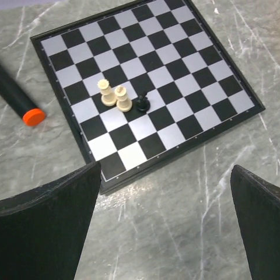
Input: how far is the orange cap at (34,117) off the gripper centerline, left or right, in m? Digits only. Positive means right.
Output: -0.225
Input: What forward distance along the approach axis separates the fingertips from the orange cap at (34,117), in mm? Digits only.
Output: 180
